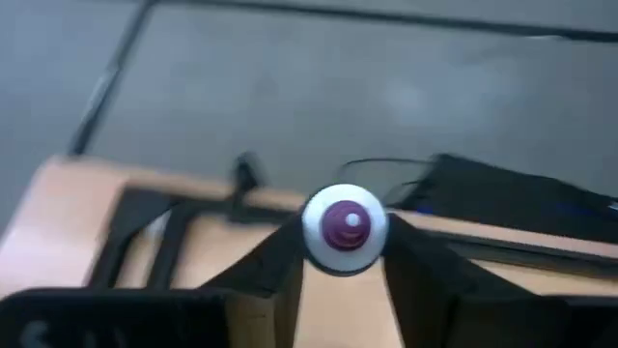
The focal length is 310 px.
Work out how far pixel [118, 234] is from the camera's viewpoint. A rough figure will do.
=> Roughly 301 millimetres.
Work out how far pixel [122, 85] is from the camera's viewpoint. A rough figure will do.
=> Roughly 1286 millimetres.
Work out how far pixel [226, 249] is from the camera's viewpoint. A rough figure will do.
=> Roughly 317 millimetres.
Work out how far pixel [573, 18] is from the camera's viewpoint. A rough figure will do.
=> Roughly 1421 millimetres.
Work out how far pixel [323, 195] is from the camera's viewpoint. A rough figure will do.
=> Roughly 99 millimetres.
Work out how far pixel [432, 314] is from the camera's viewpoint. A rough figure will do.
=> Roughly 64 millimetres.
